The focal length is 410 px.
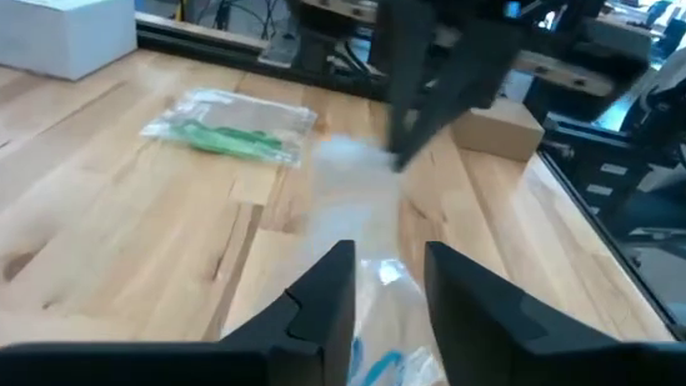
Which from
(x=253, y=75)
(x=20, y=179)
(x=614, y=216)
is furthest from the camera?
(x=614, y=216)

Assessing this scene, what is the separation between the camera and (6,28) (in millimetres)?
447

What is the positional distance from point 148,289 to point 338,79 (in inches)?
17.74

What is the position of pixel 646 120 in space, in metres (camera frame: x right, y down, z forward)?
(0.533, -0.127, 0.688)

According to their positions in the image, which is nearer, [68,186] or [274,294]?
[274,294]

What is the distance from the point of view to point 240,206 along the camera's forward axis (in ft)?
1.177

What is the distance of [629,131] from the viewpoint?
2.334ft

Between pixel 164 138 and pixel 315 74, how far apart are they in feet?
0.928

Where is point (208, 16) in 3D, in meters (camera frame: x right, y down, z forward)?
(-0.742, -0.969, 2.230)

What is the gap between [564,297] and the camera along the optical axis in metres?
0.348

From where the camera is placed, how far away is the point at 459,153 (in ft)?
1.802

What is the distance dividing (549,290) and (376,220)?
0.542 feet

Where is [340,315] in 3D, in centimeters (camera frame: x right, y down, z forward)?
(0.0, 2.2, 7.4)

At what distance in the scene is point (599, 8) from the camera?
54.7 centimetres

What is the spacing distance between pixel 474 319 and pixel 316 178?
1.174ft

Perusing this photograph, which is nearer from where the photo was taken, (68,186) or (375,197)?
(68,186)

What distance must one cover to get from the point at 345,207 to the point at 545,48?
0.234 metres

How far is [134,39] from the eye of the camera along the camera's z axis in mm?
591

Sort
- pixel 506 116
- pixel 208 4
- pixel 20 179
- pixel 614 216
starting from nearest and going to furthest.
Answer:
pixel 20 179 → pixel 506 116 → pixel 614 216 → pixel 208 4

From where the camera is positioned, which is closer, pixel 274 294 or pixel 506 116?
pixel 274 294

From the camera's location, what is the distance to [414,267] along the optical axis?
34.1cm

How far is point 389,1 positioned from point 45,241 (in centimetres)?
27.5

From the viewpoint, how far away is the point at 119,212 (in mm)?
321
